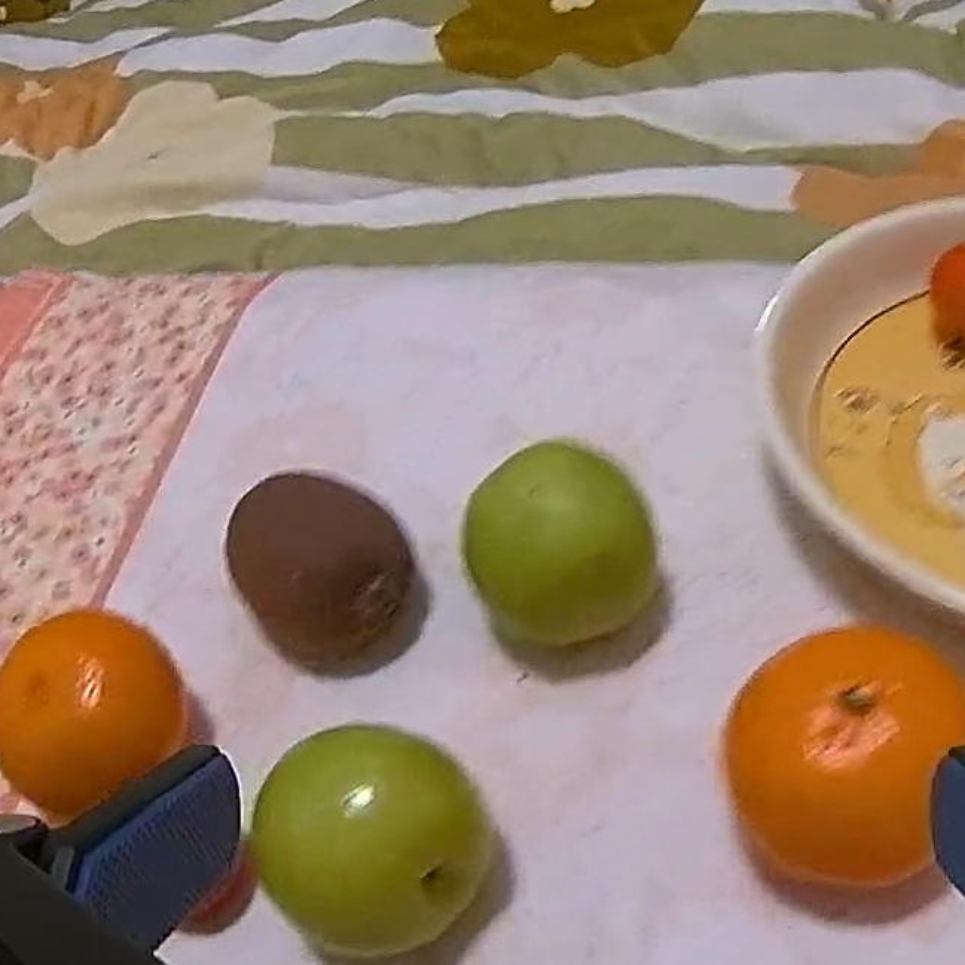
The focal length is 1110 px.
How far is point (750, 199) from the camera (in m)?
0.747
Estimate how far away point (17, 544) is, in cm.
36.0
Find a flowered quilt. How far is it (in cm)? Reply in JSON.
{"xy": [656, 85], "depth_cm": 86.0}
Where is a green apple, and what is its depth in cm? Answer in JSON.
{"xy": [368, 830], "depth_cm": 22.8}
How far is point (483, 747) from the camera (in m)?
0.287
